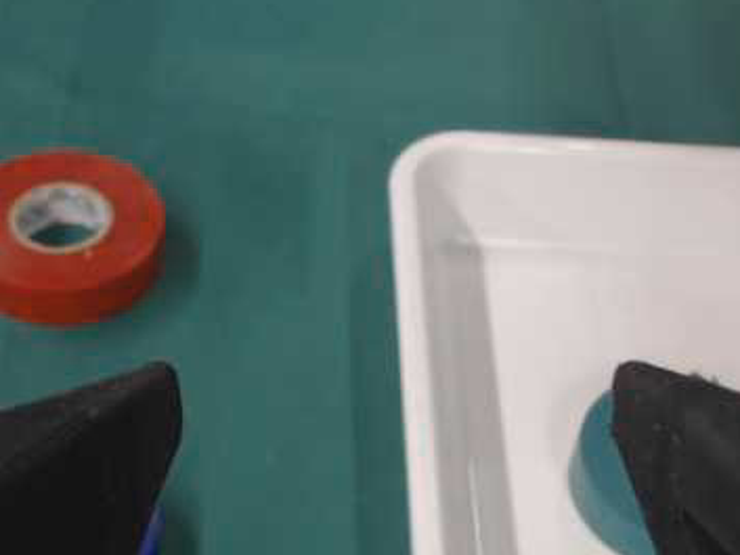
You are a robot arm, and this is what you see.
Quick one: depth of the surface at <506, 313>?
Answer:
Approx. 50.9 centimetres.
Compared with the surface at <246, 200>, is the surface at <608, 40> closer to the camera? Write 1 for yes and 0 for no.
Answer:
0
Estimate the camera's range to the surface at <30, 109>.
Answer:
Approx. 55.8 centimetres.
The surface at <403, 223> nearer to the lens than the surface at <428, 105>? Write 1 for yes and 0 for no.
Answer:
1
Guess how far the surface at <242, 384> is from the lens.
Answer:
Approx. 47.4 centimetres.
